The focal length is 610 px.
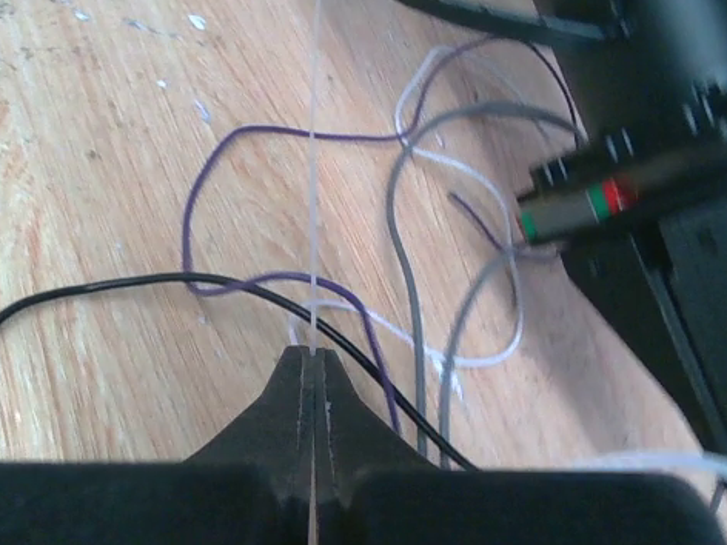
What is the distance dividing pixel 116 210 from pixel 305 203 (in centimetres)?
6.6

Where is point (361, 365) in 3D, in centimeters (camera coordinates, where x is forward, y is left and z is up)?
(20.5, 0.1, -3.2)

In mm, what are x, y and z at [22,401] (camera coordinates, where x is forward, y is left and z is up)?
(147, 86, -32)

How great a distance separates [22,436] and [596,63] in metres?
0.18

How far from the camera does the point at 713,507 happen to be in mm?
280

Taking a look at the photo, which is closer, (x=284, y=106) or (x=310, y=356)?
(x=310, y=356)

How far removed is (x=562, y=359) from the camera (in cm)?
26.4

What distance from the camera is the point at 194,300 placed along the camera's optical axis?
0.18 metres

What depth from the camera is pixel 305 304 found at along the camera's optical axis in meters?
0.20

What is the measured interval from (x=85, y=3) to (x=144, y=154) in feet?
0.19

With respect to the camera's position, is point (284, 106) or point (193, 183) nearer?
point (193, 183)

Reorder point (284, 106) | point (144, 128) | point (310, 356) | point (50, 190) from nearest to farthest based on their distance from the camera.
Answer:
point (310, 356)
point (50, 190)
point (144, 128)
point (284, 106)

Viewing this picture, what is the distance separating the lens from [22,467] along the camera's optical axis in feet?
0.11

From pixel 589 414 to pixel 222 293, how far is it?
0.17m

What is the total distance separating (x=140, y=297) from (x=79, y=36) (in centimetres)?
9.1

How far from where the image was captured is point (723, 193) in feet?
0.47

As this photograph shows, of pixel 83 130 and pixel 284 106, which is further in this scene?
pixel 284 106

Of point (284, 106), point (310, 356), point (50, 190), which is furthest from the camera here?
point (284, 106)

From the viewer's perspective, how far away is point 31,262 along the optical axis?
0.16 m

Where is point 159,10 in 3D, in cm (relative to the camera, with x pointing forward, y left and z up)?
(21.4, 7.3, 9.4)

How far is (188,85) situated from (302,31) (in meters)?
0.06

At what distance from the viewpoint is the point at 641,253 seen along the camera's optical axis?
16.2cm

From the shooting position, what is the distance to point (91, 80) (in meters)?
0.19
